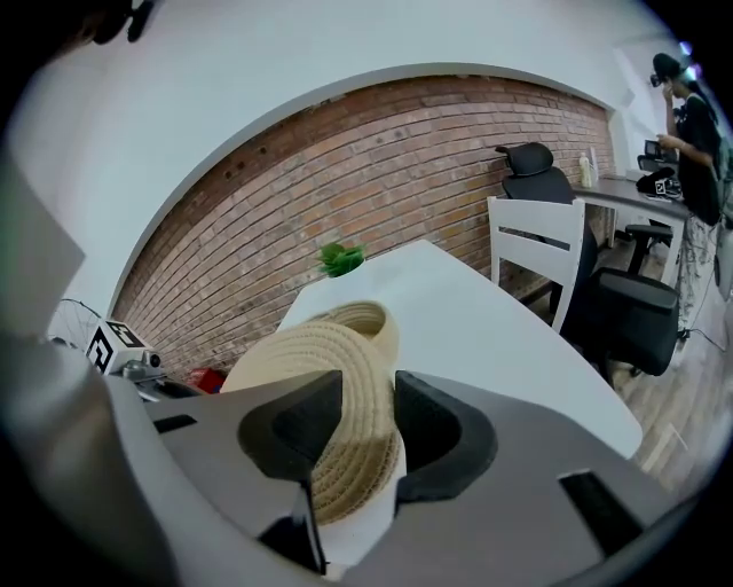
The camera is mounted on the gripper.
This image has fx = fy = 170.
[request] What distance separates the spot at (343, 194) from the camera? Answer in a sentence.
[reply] Measured from the camera, the spot at (343, 194) is 66.7 cm away.
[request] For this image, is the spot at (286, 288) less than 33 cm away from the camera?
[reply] no
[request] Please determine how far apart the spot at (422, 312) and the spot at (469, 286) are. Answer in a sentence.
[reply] Going straight from the spot at (422, 312) to the spot at (469, 286) covers 12.3 cm.
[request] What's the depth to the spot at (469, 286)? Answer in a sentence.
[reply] The spot at (469, 286) has a depth from the camera of 34.6 cm.
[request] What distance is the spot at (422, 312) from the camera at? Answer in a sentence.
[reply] The spot at (422, 312) lies at roughly 34.3 cm from the camera.
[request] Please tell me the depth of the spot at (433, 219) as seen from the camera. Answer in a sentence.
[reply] The distance between the lens and the spot at (433, 219) is 73.2 cm.
